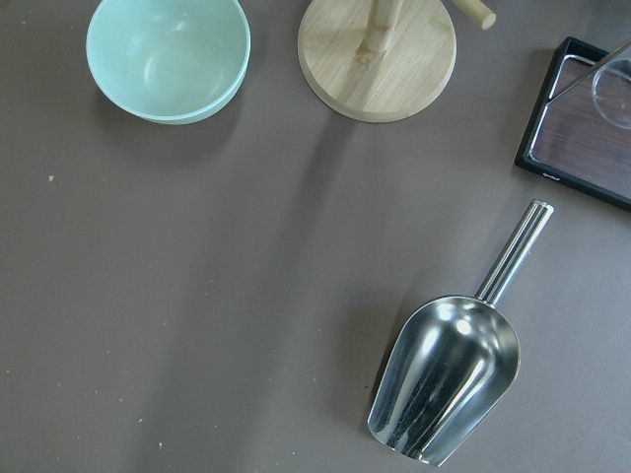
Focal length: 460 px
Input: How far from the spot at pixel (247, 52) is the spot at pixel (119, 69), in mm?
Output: 117 mm
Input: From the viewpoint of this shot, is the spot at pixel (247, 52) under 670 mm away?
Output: yes
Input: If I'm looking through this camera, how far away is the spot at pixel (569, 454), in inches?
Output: 15.4 in
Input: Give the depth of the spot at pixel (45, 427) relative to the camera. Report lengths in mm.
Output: 387 mm
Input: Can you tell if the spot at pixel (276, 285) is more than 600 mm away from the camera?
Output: no
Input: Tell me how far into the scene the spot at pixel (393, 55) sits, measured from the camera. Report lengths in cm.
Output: 42.4 cm
